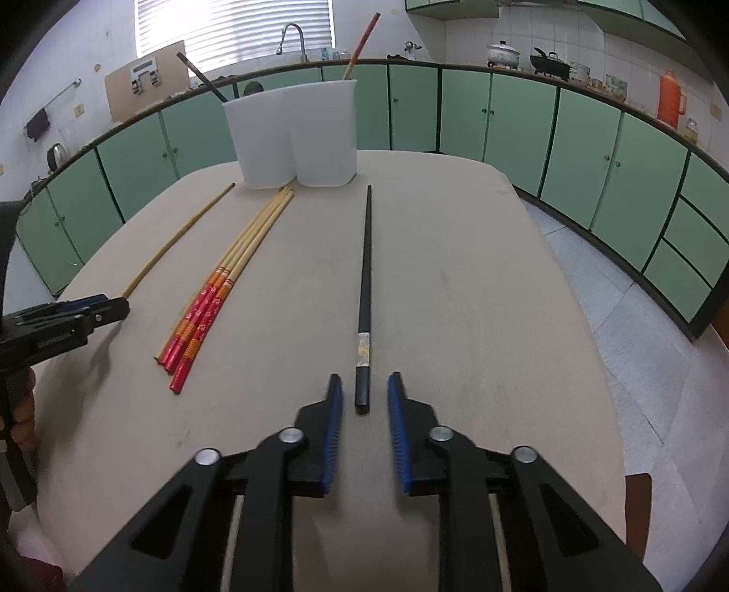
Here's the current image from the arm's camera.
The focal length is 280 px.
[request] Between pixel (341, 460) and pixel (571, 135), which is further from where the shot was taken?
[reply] Pixel (571, 135)
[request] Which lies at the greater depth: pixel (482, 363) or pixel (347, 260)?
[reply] Pixel (347, 260)
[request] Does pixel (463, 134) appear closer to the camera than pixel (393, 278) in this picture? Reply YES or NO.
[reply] NO
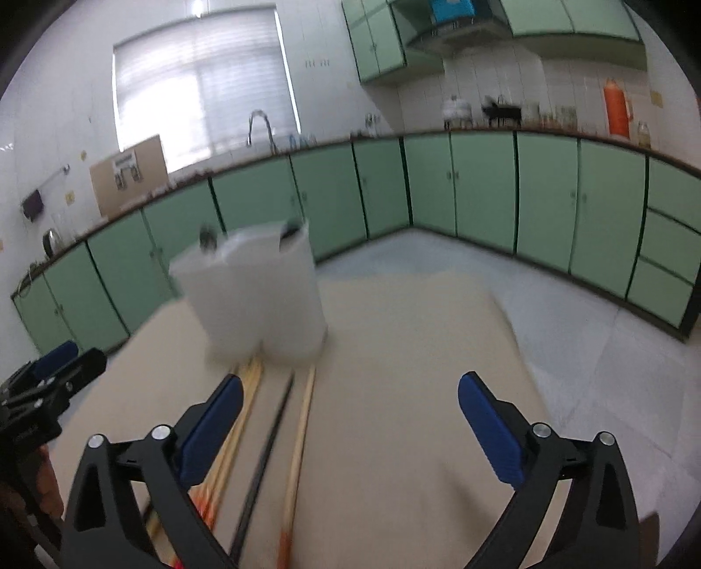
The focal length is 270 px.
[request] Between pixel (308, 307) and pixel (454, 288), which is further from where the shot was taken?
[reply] Pixel (454, 288)
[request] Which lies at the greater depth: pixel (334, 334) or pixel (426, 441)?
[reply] Pixel (334, 334)
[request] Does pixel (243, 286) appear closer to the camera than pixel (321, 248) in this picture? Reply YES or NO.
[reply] YES
